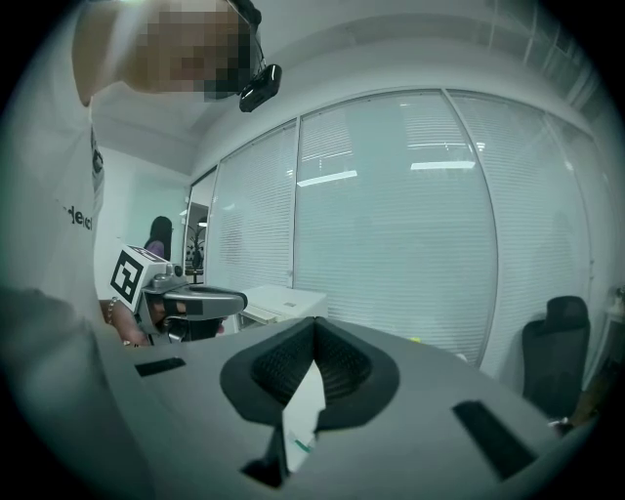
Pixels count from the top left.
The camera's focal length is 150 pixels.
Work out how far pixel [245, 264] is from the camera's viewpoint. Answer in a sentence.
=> The z-distance from the camera to pixel [245, 264] is 1056 millimeters.
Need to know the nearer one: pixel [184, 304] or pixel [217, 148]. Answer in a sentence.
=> Comparing pixel [184, 304] with pixel [217, 148], the nearer to the camera is pixel [184, 304].
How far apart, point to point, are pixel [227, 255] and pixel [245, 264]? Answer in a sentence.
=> The distance from pixel [227, 255] to pixel [245, 264] is 269 millimeters.
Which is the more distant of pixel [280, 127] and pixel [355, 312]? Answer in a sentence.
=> Between pixel [280, 127] and pixel [355, 312], the object deeper in the scene is pixel [280, 127].
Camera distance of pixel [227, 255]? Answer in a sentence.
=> From where the picture was taken, pixel [227, 255] is about 1174 millimeters away.
